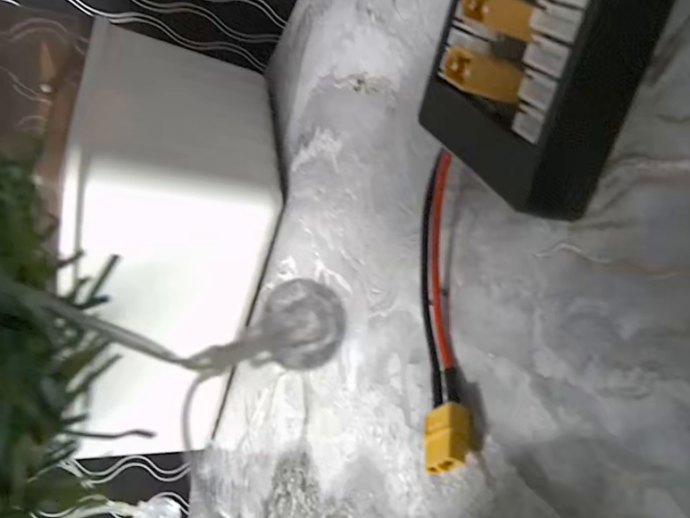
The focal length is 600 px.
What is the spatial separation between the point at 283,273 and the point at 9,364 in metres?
0.30

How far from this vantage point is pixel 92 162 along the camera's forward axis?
0.38 metres

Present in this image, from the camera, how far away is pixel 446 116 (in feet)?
0.56

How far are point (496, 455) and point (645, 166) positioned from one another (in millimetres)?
83

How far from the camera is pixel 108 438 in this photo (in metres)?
0.56

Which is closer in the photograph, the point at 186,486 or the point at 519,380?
the point at 519,380

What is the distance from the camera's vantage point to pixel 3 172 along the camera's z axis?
0.13 m

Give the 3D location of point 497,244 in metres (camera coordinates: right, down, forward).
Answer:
(0.046, -0.004, 0.173)

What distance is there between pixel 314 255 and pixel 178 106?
16.5 cm

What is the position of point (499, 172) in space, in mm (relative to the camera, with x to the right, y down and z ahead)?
(39, -20, 144)

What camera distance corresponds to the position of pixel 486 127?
151mm

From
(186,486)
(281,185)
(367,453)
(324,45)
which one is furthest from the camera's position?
(186,486)

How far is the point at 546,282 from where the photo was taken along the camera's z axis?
0.15 meters

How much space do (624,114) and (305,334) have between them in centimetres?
25.1

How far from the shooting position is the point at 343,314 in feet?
0.96

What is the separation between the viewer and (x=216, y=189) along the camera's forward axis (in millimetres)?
409

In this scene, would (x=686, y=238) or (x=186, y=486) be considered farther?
(x=186, y=486)

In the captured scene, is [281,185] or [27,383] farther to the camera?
[281,185]

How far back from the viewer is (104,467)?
762mm

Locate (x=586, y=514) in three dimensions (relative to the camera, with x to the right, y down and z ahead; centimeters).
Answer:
(5.4, 5.3, 12.6)

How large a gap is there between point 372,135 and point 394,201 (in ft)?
0.15

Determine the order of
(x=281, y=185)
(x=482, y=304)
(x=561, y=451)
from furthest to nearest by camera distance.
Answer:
(x=281, y=185), (x=482, y=304), (x=561, y=451)

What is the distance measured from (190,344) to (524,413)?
0.40 m
